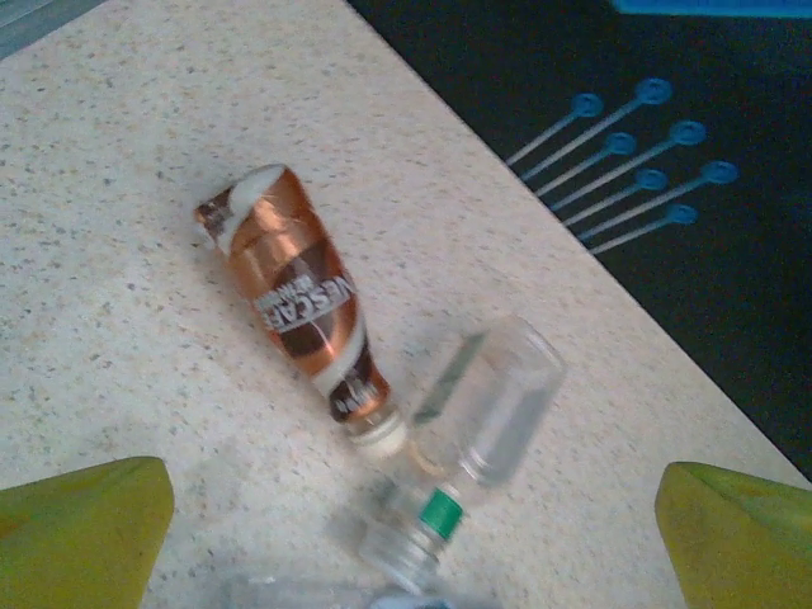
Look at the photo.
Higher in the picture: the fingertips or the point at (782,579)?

the fingertips

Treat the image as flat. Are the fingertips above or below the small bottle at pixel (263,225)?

below

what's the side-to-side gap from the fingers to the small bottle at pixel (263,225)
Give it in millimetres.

72 left

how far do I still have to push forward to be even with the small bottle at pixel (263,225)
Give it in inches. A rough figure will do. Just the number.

6

